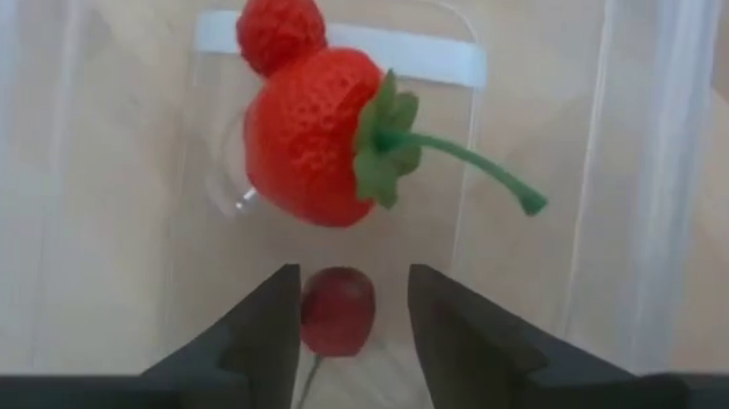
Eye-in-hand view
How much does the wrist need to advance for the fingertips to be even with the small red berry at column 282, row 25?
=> 1.7 cm.
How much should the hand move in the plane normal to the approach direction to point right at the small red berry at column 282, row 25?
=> You'd move 1.9 cm to the left and 5.9 cm up.
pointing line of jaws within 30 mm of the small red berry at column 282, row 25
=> no
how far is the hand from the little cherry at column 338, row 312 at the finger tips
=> Around 1.3 cm, I'd say.
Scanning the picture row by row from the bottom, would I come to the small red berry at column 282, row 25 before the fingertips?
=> No.
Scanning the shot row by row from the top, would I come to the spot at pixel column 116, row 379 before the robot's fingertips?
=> No.
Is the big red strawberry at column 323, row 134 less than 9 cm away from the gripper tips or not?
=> yes
